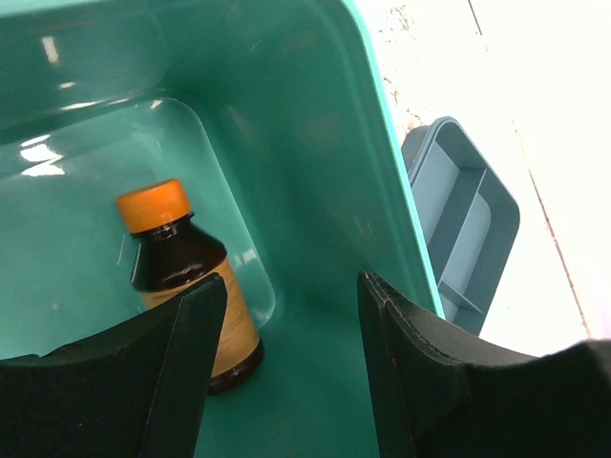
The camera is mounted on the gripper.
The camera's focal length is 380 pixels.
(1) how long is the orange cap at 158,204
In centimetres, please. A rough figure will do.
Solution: 3 centimetres
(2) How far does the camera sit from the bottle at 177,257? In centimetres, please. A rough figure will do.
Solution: 16 centimetres
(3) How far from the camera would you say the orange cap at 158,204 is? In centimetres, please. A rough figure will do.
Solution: 15 centimetres
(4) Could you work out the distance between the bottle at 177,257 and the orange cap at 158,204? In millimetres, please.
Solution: 23 millimetres
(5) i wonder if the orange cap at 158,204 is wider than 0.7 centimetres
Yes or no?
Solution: yes
